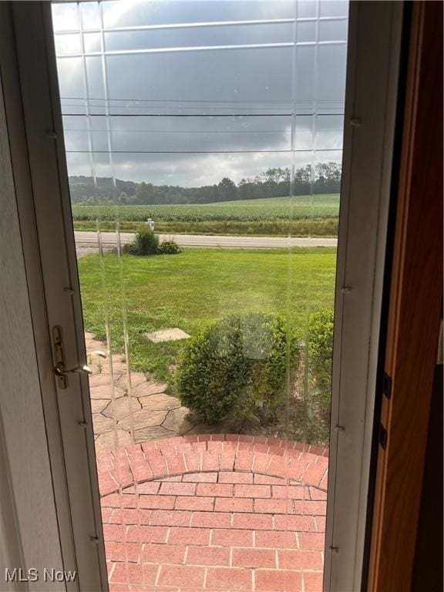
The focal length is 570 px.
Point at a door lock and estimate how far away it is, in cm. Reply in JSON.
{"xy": [61, 360], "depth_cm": 137.6}
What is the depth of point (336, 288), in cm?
128.6
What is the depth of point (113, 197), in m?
1.299
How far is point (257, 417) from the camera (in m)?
1.383
